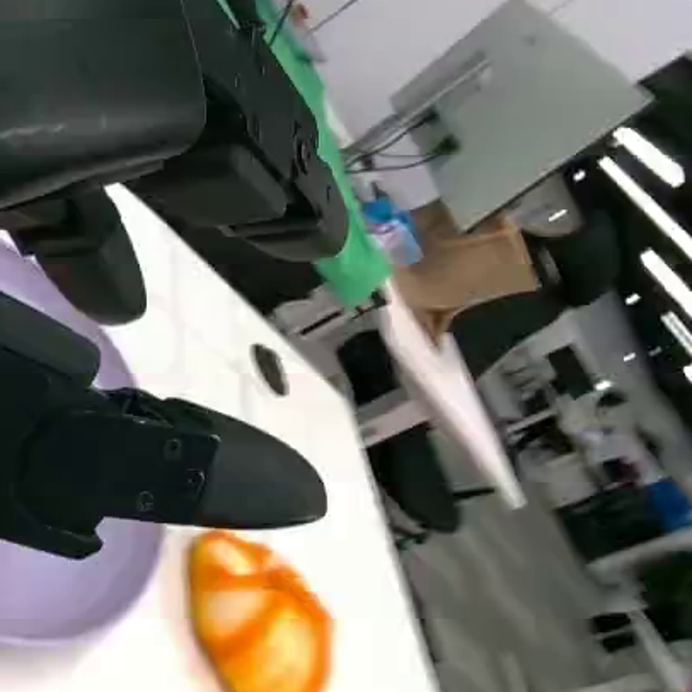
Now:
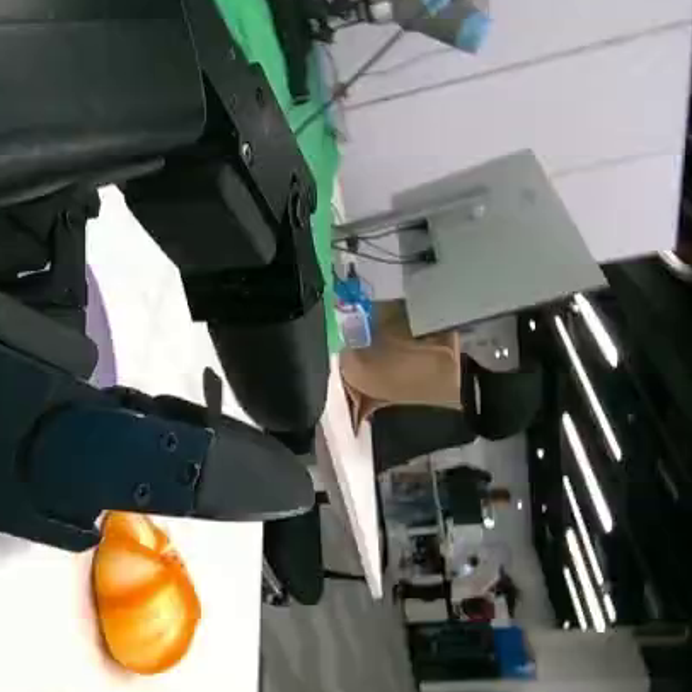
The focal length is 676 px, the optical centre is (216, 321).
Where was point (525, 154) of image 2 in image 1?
[514, 0]
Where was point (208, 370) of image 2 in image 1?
[257, 346]
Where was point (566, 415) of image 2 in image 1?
[648, 252]
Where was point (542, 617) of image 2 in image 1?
[691, 458]
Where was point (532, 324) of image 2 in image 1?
[581, 175]
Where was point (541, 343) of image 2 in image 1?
[598, 191]
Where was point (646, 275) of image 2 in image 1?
[682, 79]
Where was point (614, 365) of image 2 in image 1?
[679, 183]
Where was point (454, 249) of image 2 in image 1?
[471, 127]
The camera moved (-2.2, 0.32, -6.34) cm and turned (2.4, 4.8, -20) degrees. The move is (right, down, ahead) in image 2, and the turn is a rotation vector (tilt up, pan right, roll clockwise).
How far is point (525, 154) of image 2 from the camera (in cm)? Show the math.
Match in image 1: (514, 0)
Lens distortion: small
Corrected for the turn = (514, 0) rotated by (-2.4, -4.8, 20) degrees = (527, 149)
Disparity in y = 149 - 154 = -5 px, too small to triangulate
Estimated depth ≈ 154.5 cm
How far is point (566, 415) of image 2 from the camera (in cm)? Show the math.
Match in image 1: (648, 252)
Lens distortion: small
Corrected for the turn = (648, 252) rotated by (-2.4, -4.8, 20) degrees = (566, 418)
Disparity in y = 418 - 415 = 3 px, too small to triangulate
Estimated depth ≈ 524.4 cm
